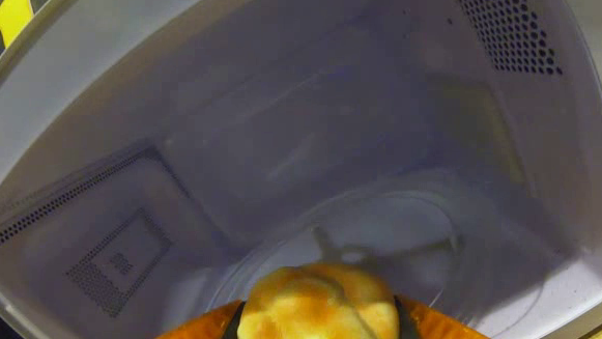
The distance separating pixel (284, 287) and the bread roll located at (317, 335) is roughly 2.4 centimeters.
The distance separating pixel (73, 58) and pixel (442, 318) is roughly 16.1 centimeters.
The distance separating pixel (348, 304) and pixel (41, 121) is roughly 12.6 centimeters.
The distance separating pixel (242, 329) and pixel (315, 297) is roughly 3.2 centimeters.
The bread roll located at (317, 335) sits 10.0 centimeters from the camera.
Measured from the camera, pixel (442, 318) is 10.9 centimeters away.
